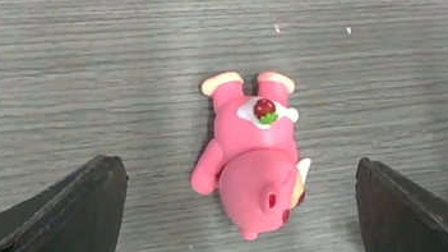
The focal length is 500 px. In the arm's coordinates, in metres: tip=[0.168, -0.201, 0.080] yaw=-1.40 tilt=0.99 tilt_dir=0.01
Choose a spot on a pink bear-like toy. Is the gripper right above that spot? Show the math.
Pink bear-like toy: pixel (250, 166)
Where the gripper would land: (206, 170)
Offset right in the picture ≈ 0.013 m
Offset up in the picture ≈ 0.002 m
Picture right, in the arm's axes = (cos(yaw), sin(yaw)) = (cos(-1.40), sin(-1.40)) = (0.170, -0.985)
Picture up, in the arm's axes = (-sin(yaw), cos(yaw)) = (0.985, 0.170)
Move = offset right × picture right + offset up × picture up = 0.013 × (0.170, -0.985) + 0.002 × (0.985, 0.170) = (0.004, -0.012) m
Target = tip + move = (0.168, -0.201) + (0.004, -0.012) = (0.172, -0.213) m
Length of the move = √(0.004² + (-0.012)²) = 0.013 m
Lined up (within 0.02 m)? 0.013 < 0.02, so yes
